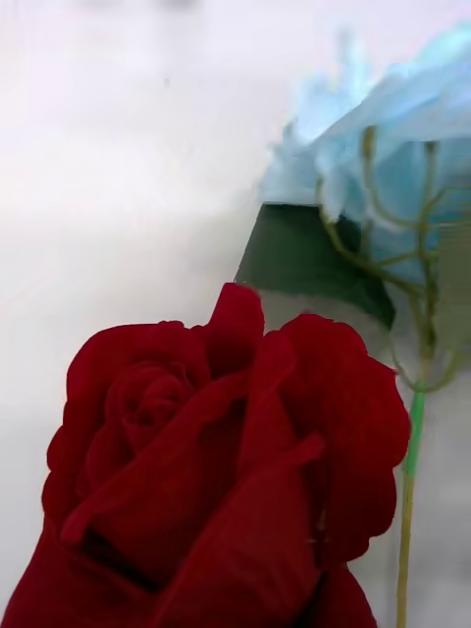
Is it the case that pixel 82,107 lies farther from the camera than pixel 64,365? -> yes
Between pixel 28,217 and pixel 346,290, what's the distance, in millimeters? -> 154 mm
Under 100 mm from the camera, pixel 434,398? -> no
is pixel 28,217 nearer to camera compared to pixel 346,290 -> no
